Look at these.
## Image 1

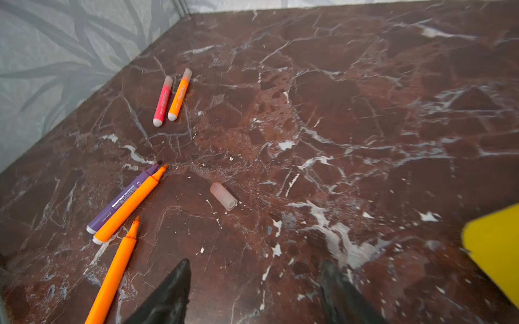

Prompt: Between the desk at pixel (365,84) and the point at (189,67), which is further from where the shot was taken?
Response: The point at (189,67) is the more distant one.

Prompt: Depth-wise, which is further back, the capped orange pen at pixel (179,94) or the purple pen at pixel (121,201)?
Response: My answer is the capped orange pen.

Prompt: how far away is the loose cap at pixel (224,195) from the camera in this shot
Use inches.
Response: 8.6 inches, roughly.

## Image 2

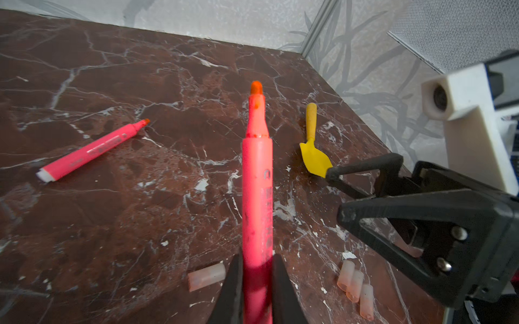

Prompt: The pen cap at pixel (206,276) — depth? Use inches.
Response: Roughly 7.3 inches from the viewpoint.

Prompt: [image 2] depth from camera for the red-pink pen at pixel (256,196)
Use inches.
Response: Around 3.3 inches.

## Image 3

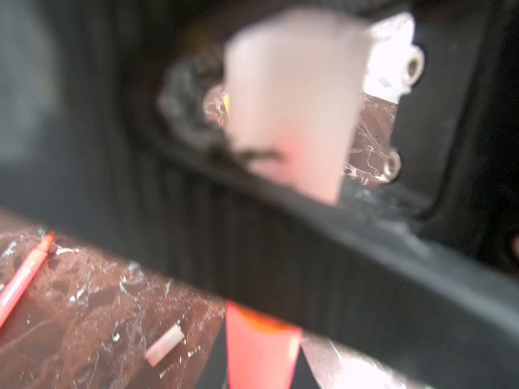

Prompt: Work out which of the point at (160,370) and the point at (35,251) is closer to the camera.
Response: Pretty sure it's the point at (160,370).

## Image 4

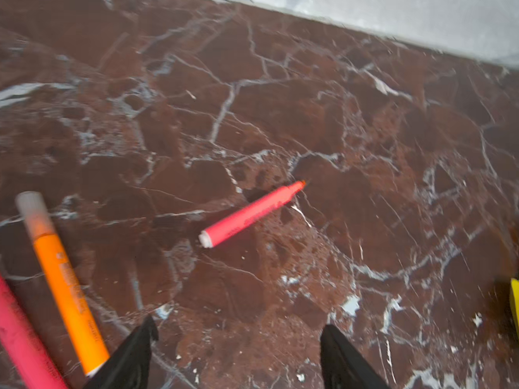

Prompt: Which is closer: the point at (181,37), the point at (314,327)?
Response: The nearer one is the point at (314,327).

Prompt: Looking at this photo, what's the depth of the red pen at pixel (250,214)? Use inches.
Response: Roughly 9.4 inches from the viewpoint.

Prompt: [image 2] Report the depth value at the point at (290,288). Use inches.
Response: That's 2.6 inches.

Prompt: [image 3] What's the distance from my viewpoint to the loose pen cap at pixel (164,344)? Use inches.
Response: Its depth is about 8.8 inches.

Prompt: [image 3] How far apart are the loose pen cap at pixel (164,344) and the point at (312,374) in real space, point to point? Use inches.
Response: Best guess: 8.5 inches.

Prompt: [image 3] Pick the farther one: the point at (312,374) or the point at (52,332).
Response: The point at (52,332), it's more distant.

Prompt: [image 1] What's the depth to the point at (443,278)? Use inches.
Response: It's 5.7 inches away.

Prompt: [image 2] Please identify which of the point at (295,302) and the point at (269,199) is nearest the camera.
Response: Closer: the point at (295,302)

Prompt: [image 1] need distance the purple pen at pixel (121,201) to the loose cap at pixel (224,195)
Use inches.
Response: I get 6.0 inches.

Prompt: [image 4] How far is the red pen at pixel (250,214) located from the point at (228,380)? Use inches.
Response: Approximately 4.9 inches.

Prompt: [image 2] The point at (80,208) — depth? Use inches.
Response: Approximately 7.2 inches.

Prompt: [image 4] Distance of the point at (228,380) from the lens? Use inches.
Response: I'd say 7.9 inches.

